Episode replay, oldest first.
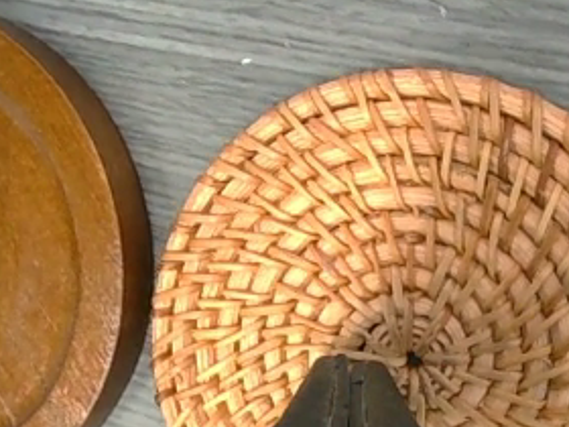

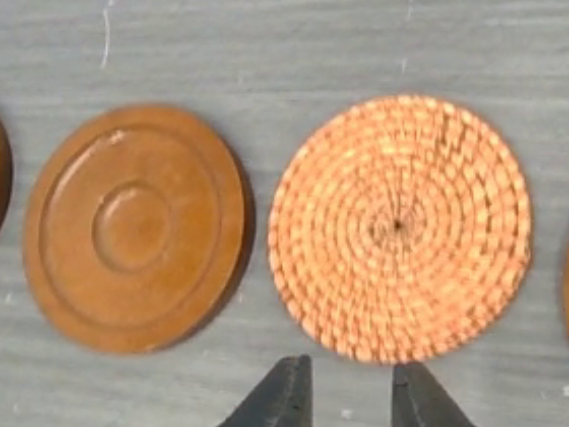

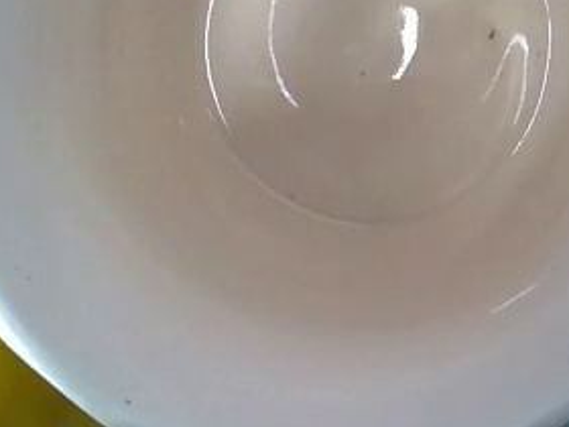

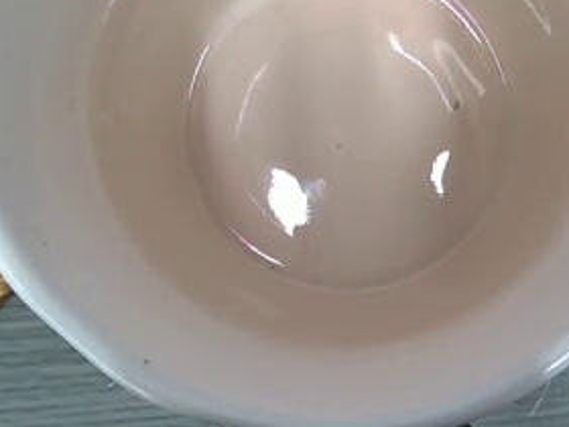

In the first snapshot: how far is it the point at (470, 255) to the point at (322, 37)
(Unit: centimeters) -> 5.0 centimetres
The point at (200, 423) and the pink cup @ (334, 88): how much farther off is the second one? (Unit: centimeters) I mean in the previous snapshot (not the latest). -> 3.9 centimetres
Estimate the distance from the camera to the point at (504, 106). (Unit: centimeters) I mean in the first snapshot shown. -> 13.6 centimetres
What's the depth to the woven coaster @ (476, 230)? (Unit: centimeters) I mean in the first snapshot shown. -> 13.8 centimetres
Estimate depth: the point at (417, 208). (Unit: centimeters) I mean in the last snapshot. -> 12.4 centimetres
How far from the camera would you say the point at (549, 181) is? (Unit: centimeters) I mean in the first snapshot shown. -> 13.3 centimetres
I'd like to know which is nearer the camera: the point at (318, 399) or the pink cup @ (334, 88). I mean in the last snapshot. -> the point at (318, 399)
